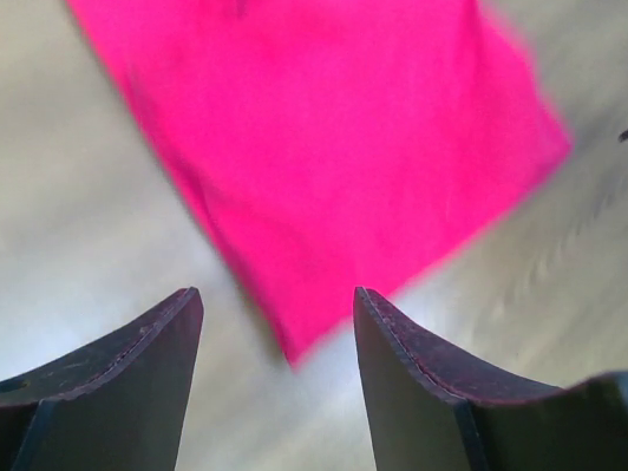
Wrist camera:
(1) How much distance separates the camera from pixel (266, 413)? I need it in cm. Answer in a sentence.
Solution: Along the camera's viewing axis, pixel (266, 413) is 26.6 centimeters out.
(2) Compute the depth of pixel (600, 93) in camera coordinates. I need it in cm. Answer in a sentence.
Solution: The depth of pixel (600, 93) is 41.0 centimeters.
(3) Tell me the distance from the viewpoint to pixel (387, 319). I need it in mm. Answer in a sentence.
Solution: The camera is separated from pixel (387, 319) by 111 millimeters.
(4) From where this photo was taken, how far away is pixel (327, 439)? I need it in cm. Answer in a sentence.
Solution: The camera is separated from pixel (327, 439) by 27.4 centimeters.
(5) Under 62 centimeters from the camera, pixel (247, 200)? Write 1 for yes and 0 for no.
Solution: 1
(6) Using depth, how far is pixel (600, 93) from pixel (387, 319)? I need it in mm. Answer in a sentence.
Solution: Measured point to point, pixel (600, 93) and pixel (387, 319) are 403 millimeters apart.
